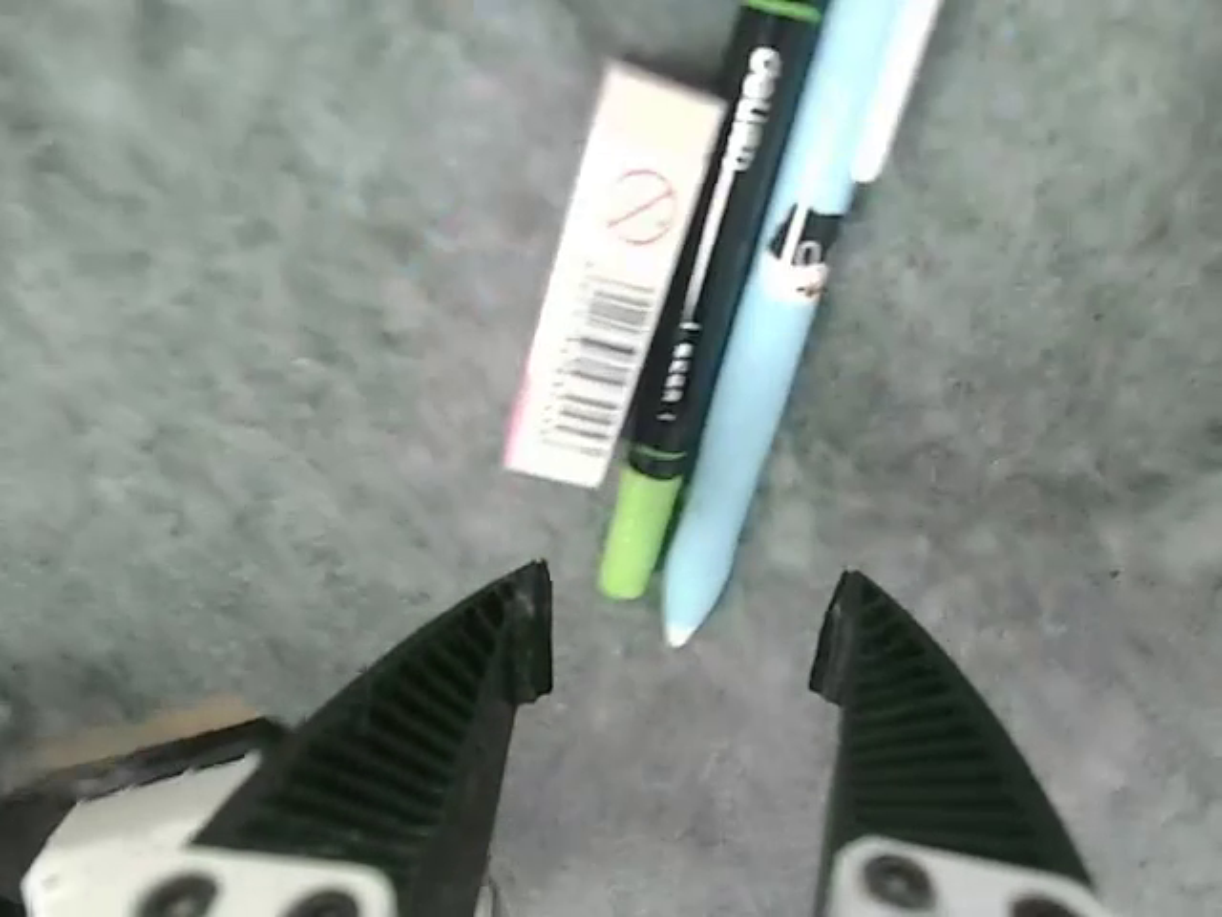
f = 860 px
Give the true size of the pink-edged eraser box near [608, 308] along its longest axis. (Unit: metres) 0.058 metres
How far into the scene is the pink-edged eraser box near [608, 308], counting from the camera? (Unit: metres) 0.121 metres
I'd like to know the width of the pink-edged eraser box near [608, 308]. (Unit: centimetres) 1.6 centimetres
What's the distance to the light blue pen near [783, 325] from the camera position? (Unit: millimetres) 128 millimetres
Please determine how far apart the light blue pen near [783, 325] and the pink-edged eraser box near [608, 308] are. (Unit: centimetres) 2.7 centimetres
